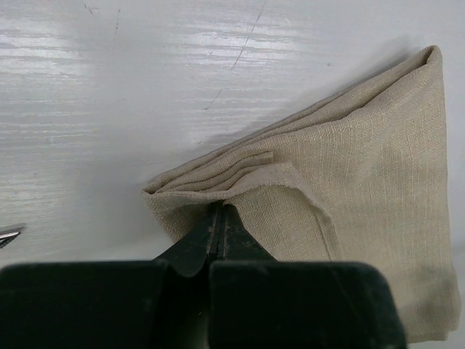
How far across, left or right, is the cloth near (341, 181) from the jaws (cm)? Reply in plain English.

Maybe 7.0 centimetres to the right.

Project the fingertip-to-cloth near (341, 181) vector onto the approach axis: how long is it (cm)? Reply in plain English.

2.3 centimetres more.

